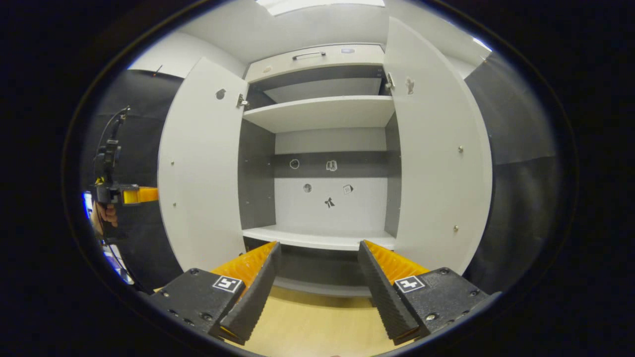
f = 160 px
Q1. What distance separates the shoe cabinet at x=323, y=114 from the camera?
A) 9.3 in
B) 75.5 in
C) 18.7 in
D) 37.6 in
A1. C

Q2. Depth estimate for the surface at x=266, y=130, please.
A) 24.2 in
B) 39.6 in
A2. A

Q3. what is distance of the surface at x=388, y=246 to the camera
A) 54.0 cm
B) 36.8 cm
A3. B

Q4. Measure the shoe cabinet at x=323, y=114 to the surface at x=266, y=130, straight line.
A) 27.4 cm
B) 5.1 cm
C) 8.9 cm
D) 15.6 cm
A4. A

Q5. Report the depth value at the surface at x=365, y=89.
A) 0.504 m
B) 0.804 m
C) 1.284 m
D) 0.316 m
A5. A

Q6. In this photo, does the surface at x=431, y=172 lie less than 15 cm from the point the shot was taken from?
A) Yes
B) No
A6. B

